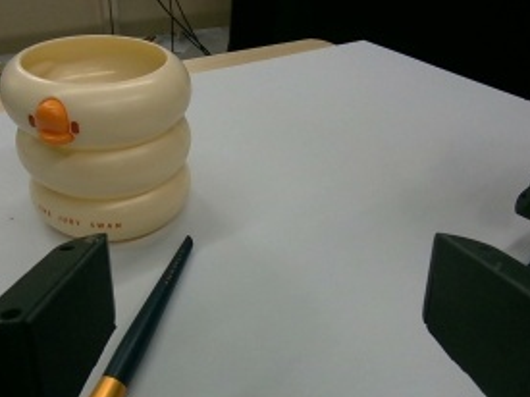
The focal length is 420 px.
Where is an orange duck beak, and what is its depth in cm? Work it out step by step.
Pixel: (54, 122)
Edge pixels: (39, 102), (67, 144)
Apparent span = √((67 − 39)² + (144 − 102)²) = 50 px
Real span ≈ 2.2 cm
Distance from the camera = focal length × real span ÷ apparent span = 420 × 2.2 ÷ 50 = 18.5 cm
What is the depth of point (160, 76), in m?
0.22
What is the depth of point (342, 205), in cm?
29.6
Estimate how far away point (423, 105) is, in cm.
41.8
